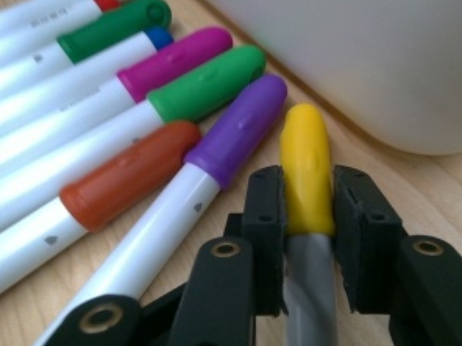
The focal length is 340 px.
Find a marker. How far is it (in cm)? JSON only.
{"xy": [127, 273], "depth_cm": 9.4}
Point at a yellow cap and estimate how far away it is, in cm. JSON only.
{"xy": [303, 141], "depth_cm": 9.8}
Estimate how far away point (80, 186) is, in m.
0.104
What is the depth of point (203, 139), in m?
0.114
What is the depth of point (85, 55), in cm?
13.4
